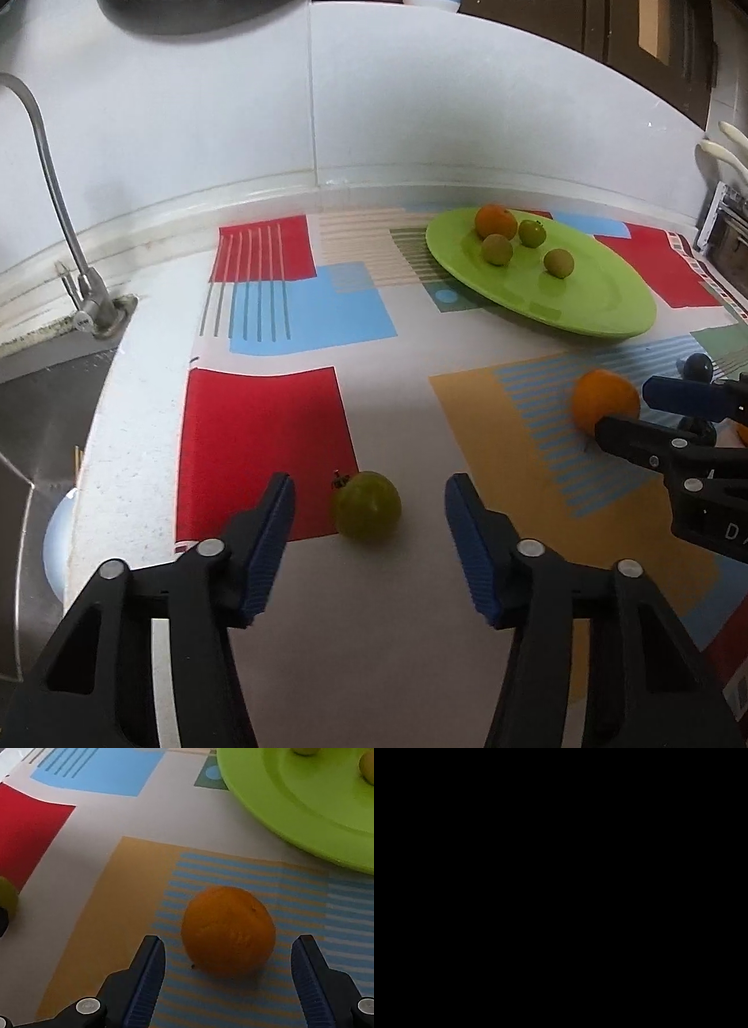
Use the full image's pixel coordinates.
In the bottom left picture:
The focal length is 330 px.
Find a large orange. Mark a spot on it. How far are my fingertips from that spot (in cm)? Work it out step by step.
Where the fingertips would meet: pixel (230, 945), depth ≈ 12.9 cm
Large orange: pixel (227, 929), depth ≈ 12.4 cm
Ahead = object depth - fingertip depth = 12.4 - 12.9 = -0.5 cm
Right of the fingertips ≈ -0.1 cm
Down from the fingertips ≈ -0.8 cm
Total distance = √(ahead² + right² + down²) = √((-0.5)² + (-0.1)² + (-0.8)²) = 0.9 cm
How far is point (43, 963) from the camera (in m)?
0.145
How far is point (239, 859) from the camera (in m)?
0.186
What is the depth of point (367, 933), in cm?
15.5
